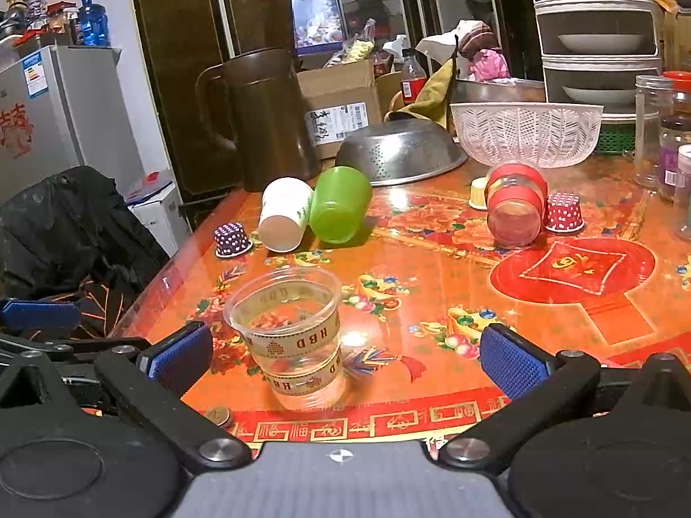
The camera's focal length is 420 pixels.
With the steel bowl located at column 401, row 150 as the reference, the white cup located at column 282, row 224 lies to the left in the picture.
To get to the spot where the green cup located at column 341, row 199 is, the white cup located at column 282, row 224 should go, by the camera's axes, 7 cm to the right, 3 cm up and 0 cm back.
